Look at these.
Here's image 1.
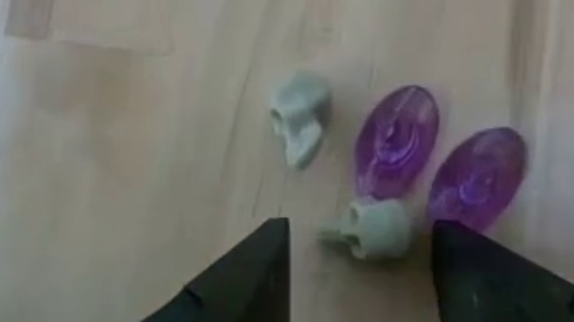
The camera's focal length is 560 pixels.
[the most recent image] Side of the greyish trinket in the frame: right.
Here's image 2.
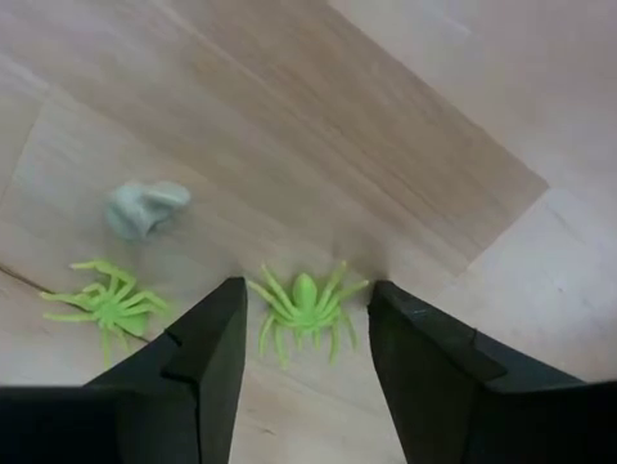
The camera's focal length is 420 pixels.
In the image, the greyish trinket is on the left.
